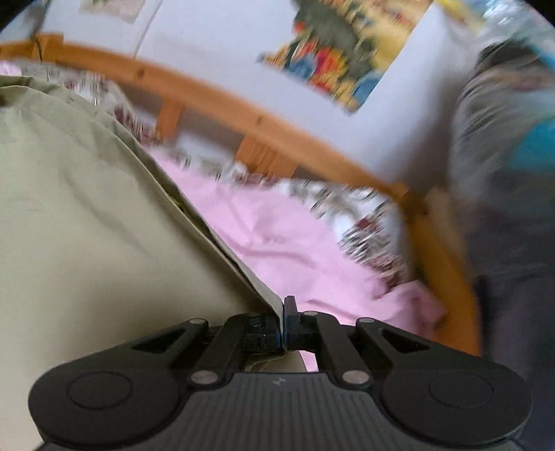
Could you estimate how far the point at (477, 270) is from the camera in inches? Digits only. 8.4
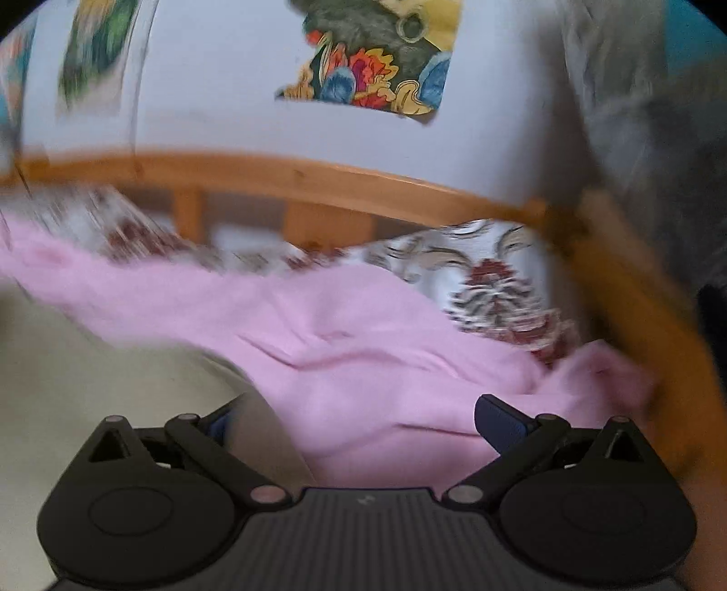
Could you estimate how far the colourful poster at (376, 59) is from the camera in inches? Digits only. 14.9
